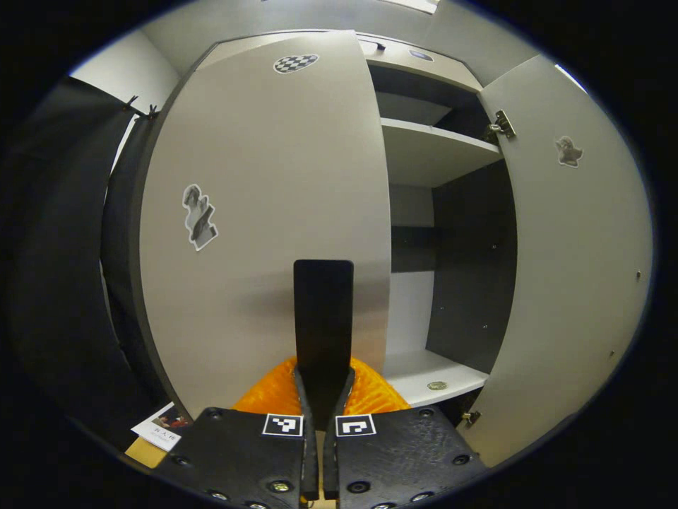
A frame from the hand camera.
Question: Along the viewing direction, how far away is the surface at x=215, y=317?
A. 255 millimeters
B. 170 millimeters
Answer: B

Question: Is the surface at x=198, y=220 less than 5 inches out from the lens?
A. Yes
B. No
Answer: B

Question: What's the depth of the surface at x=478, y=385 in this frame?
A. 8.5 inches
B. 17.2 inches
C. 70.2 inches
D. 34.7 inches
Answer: A

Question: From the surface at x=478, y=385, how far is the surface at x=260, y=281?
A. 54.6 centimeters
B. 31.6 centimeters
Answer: B

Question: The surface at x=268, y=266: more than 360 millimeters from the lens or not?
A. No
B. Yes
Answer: A

